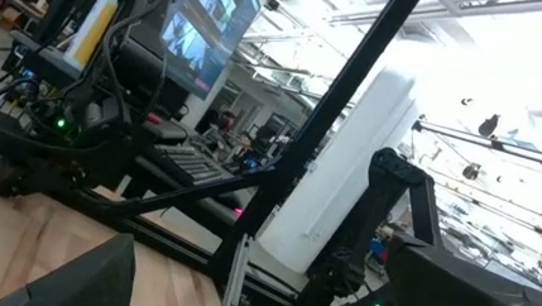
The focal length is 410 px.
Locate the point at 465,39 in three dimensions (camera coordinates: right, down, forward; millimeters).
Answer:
(1924, -1122, 4388)

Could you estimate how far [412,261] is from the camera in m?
0.095

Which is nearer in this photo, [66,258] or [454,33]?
[66,258]

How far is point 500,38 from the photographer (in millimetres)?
4023

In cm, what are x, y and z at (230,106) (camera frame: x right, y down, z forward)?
(-50.2, -55.4, 498.5)

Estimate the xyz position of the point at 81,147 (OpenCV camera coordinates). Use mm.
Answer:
(-223, -7, 460)

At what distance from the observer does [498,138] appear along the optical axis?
462.8 cm

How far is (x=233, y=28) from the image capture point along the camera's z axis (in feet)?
4.791

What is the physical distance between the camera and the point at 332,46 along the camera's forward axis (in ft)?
16.285

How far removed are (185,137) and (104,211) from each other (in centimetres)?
58.6

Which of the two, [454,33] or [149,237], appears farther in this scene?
[454,33]

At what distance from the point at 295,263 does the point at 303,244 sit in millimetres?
232

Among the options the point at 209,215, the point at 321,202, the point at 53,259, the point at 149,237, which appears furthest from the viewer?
the point at 321,202

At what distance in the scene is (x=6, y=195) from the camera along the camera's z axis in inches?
20.97

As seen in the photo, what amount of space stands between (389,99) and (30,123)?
4.081 metres

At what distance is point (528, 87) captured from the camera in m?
4.209

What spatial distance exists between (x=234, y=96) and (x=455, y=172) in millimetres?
2693

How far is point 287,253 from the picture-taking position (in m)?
4.388

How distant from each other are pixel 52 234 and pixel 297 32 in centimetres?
477.5

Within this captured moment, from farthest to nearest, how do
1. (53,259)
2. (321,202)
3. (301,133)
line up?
(321,202) > (301,133) > (53,259)

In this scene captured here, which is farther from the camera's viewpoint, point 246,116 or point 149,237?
point 246,116

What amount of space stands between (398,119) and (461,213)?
1388mm

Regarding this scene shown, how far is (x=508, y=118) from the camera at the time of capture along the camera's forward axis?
462.0cm
